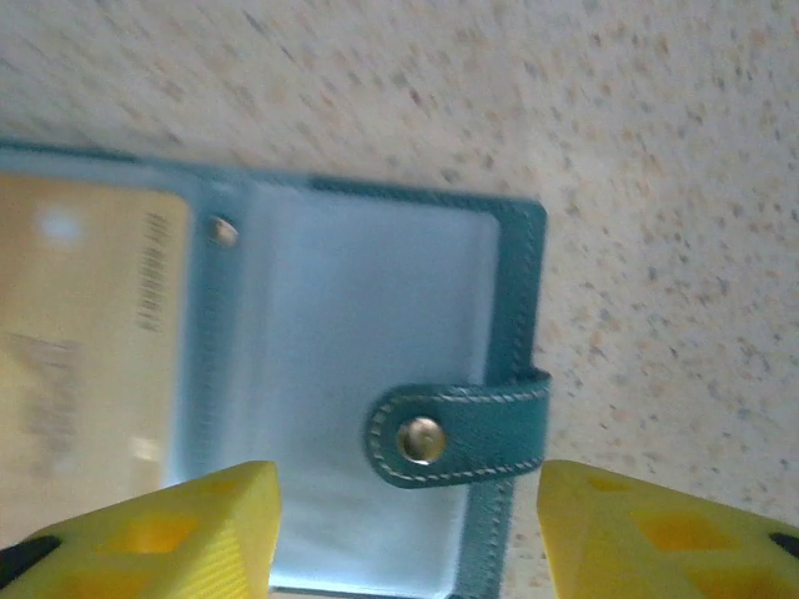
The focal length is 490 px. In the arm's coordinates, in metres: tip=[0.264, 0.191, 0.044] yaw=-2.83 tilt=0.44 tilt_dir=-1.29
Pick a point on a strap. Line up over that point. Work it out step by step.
Strap: pixel (456, 437)
Where the gripper would land: (407, 456)
Gap right in the picture ≈ 0.012 m
Gap up in the picture ≈ 0.005 m
Picture right, in the arm's axes = (cos(yaw), sin(yaw)) = (cos(-2.83), sin(-2.83)) = (-0.952, -0.307)
Picture up, in the arm's axes = (-sin(yaw), cos(yaw)) = (0.307, -0.952)
Move = gap right · picture right + gap up · picture up = 0.012 · (-0.952, -0.307) + 0.005 · (0.307, -0.952) = (-0.010, -0.008) m
Target = tip + move = (0.264, 0.191) + (-0.010, -0.008) = (0.254, 0.183) m
Distance to move = √((-0.010)² + (-0.008)²) = 0.013 m
Lined up already (within 0.02 m)? 0.013 < 0.02, so yes
